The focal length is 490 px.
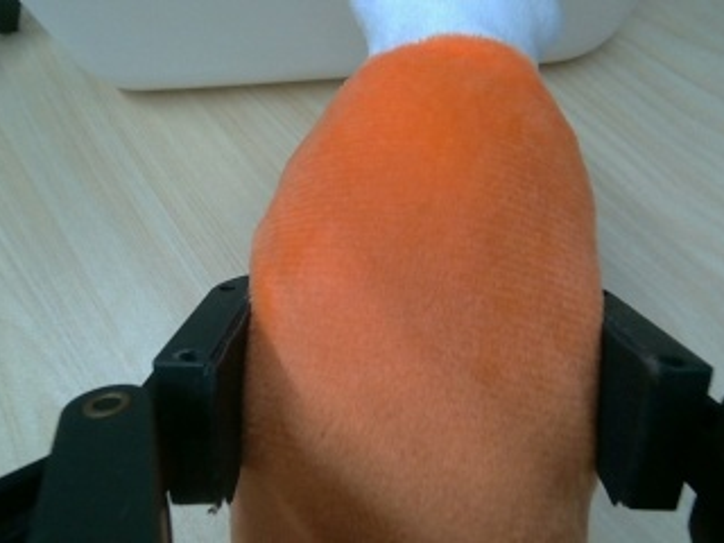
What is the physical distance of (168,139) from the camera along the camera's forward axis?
8.60 inches

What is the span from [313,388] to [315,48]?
0.548 ft

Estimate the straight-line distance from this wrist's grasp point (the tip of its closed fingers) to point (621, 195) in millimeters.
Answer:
128

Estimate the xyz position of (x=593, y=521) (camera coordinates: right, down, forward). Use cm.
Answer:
(6.9, 7.5, 14.6)

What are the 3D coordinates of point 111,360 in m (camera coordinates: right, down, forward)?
(-0.094, 0.034, 0.184)

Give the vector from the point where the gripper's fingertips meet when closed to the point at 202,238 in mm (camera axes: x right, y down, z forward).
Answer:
(-72, -20, 87)

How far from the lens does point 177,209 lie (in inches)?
8.08

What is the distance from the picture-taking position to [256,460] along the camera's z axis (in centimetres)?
7.4

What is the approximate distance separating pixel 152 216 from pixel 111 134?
0.164 ft

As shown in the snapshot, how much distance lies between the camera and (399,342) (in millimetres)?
65

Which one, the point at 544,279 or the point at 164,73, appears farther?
the point at 164,73

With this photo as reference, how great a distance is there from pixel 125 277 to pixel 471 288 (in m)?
0.170

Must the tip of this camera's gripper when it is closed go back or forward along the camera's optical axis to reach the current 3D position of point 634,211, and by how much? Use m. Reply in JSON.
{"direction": "forward", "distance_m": 0.076}

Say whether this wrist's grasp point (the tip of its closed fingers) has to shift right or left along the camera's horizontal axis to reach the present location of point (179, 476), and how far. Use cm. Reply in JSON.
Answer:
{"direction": "left", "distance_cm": 3.4}

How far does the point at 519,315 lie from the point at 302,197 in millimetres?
35

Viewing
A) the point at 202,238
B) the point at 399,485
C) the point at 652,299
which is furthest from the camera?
the point at 202,238

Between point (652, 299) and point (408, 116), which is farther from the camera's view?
point (652, 299)

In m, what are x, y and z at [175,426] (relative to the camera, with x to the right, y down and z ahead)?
(-0.026, 0.021, 0.067)

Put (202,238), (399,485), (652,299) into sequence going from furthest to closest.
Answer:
(202,238) > (652,299) > (399,485)

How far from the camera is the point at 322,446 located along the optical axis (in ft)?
0.216

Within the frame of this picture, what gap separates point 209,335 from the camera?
0.072m

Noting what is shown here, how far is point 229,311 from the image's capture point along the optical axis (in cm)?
8.0

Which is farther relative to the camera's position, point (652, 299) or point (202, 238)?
point (202, 238)

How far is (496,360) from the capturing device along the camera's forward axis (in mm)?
65

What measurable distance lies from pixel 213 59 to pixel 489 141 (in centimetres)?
16.6

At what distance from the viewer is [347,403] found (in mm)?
65
